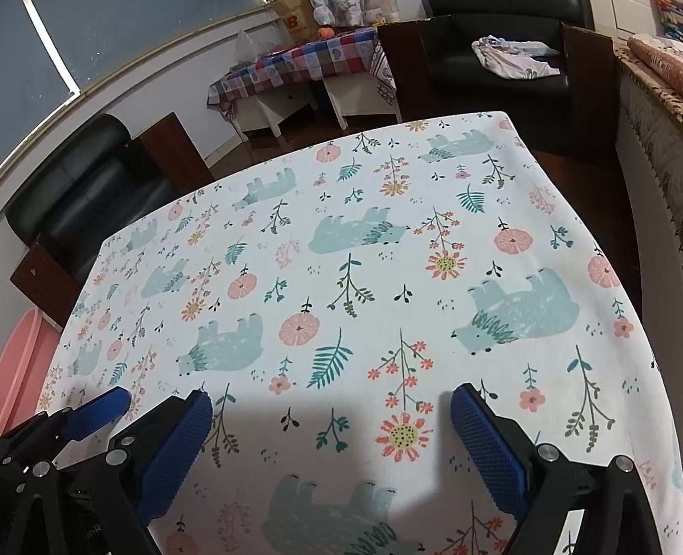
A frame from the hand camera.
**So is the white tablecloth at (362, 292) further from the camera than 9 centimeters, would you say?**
Yes

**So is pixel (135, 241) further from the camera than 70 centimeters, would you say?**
No

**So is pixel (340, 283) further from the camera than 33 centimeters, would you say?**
No

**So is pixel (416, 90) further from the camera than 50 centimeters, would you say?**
Yes

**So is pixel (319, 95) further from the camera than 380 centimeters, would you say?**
No

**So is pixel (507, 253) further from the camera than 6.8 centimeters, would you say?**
Yes

